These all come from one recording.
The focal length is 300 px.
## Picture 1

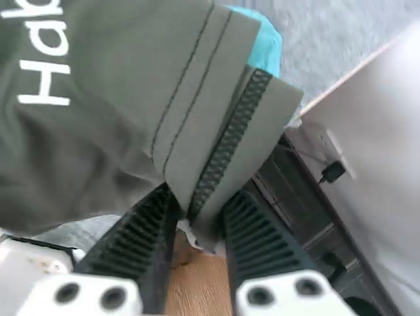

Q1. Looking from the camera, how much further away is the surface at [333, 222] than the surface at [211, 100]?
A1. 105.6 cm

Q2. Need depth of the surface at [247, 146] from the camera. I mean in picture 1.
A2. 11.7 cm

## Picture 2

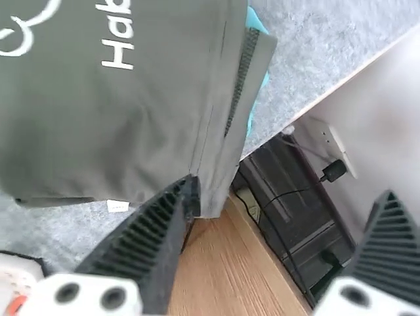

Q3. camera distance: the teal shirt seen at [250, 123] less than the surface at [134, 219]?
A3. no

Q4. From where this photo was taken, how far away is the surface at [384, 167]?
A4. 61.9 cm

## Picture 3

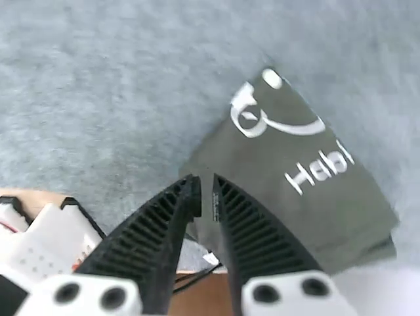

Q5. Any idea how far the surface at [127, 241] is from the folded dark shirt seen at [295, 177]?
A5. 18.8 cm

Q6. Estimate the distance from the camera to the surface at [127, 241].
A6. 9.5 cm

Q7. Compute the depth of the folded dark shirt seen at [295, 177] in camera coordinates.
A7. 25.4 cm

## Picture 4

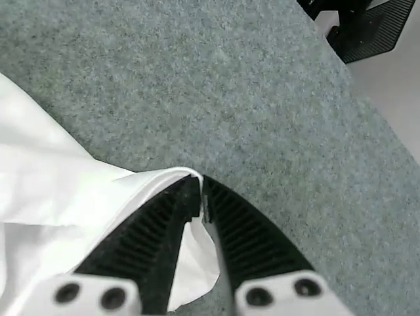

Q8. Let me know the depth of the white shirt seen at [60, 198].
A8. 19.9 cm

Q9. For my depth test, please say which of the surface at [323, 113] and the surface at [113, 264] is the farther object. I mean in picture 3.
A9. the surface at [323, 113]

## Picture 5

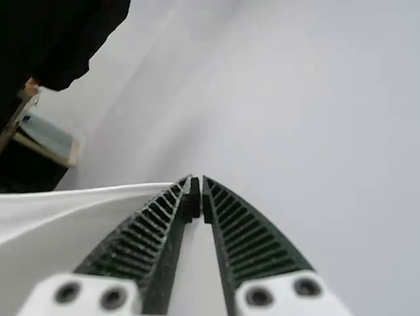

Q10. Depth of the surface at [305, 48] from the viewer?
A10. 55.9 cm

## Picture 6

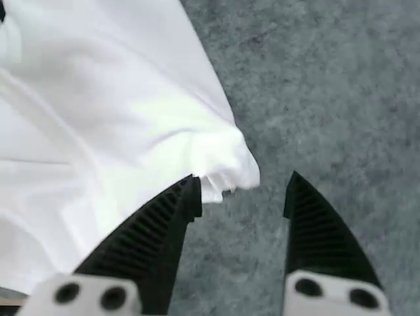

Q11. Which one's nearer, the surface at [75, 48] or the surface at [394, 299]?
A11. the surface at [75, 48]

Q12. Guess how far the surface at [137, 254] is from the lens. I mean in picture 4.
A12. 9.1 cm

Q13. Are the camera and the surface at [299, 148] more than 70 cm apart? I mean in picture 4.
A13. no

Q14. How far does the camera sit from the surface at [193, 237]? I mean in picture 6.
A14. 21.2 cm

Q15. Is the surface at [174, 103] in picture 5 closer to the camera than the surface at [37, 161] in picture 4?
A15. no

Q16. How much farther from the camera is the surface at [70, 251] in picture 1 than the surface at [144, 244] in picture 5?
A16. 17.8 cm

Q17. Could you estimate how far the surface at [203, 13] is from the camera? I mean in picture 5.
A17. 93.9 cm

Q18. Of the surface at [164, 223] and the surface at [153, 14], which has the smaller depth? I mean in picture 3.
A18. the surface at [164, 223]

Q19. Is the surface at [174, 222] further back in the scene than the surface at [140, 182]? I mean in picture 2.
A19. no

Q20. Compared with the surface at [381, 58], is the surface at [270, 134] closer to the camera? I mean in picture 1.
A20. yes

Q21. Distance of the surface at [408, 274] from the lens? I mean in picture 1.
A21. 86.8 cm

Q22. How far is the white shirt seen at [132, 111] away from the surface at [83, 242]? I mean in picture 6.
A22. 10.4 cm

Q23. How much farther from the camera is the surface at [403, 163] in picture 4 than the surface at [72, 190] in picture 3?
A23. 13.2 cm

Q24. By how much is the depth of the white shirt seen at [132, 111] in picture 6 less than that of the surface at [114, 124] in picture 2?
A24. 4.9 cm

